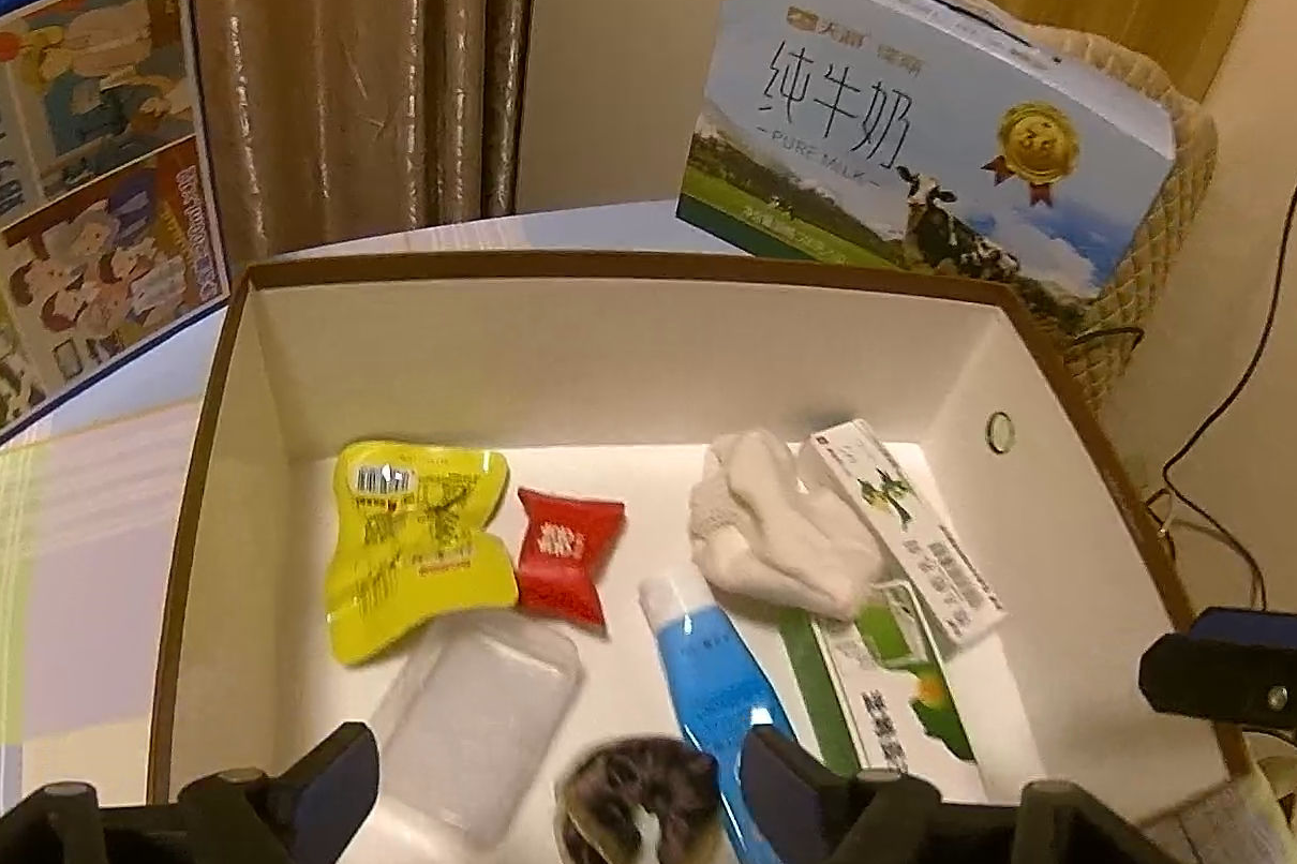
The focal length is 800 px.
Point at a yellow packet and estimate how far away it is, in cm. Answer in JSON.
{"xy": [418, 553], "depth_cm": 32.5}
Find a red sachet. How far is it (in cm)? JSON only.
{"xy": [567, 538], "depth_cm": 33.1}
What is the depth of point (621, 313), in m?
0.320
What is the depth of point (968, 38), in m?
0.322
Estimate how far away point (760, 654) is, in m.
0.337
